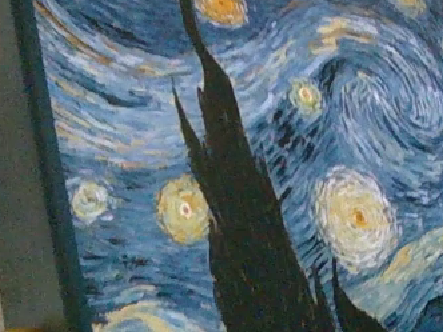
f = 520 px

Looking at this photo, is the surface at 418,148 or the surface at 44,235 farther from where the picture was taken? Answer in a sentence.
Comparing how far the surface at 418,148 and the surface at 44,235 are from the camera, the farther is the surface at 418,148.
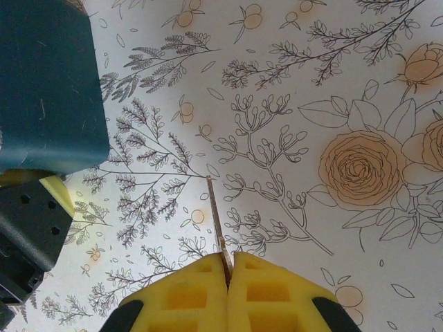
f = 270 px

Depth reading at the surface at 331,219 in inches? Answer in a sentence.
The surface at 331,219 has a depth from the camera of 5.5 in.
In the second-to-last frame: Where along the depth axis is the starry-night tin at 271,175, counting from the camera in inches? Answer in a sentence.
Along the camera's viewing axis, the starry-night tin at 271,175 is 4.1 in out.
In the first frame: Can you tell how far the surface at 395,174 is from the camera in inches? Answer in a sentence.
The surface at 395,174 appears at a camera distance of 4.8 in.
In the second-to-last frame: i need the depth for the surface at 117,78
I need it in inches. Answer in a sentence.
The camera sees the surface at 117,78 at a depth of 3.7 in.
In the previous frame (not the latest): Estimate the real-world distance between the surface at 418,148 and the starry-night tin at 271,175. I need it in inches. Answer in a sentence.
The real-world distance between the surface at 418,148 and the starry-night tin at 271,175 is approximately 1.9 in.
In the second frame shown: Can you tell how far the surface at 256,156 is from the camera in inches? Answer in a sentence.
Seen from the camera, the surface at 256,156 lies at a depth of 6.2 in.
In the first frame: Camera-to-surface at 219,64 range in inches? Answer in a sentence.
The distance between the lens and the surface at 219,64 is 4.2 in.
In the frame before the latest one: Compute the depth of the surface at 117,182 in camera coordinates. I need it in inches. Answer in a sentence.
Relative to the camera, the surface at 117,182 sits at a depth of 3.5 in.
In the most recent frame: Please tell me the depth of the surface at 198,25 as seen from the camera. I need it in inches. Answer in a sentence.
The distance from the camera to the surface at 198,25 is 6.8 in.
